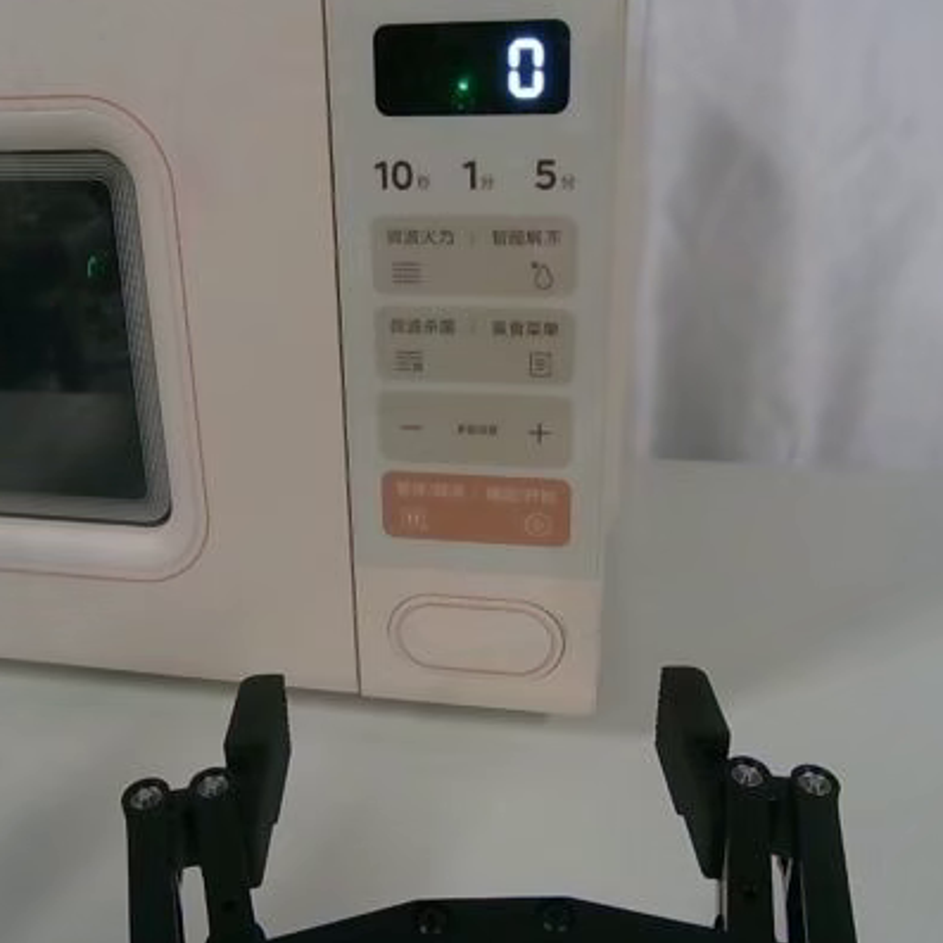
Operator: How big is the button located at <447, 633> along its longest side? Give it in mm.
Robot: about 58 millimeters
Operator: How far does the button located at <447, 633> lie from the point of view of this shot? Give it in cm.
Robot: about 30.8 centimeters
